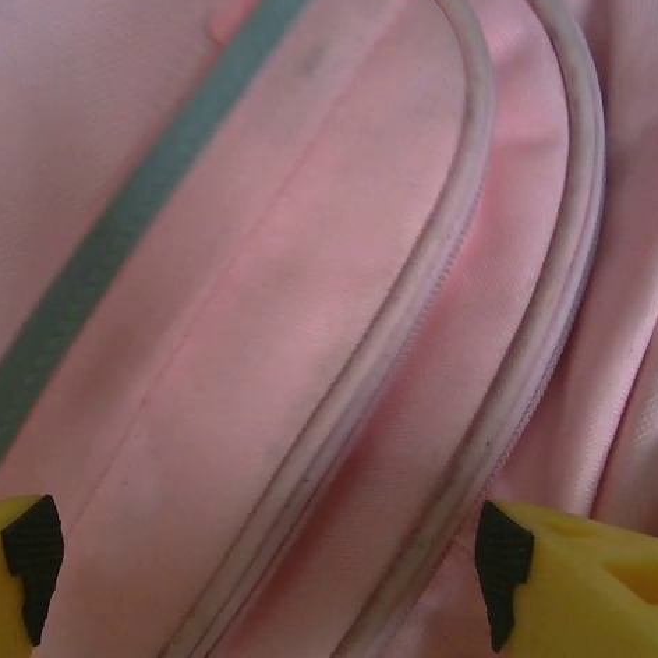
shift to point the gripper at the bag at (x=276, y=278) (inches) = right 0.1 and up 1.3
fingers to the bag forward along the tool axis (inches) = 1.3
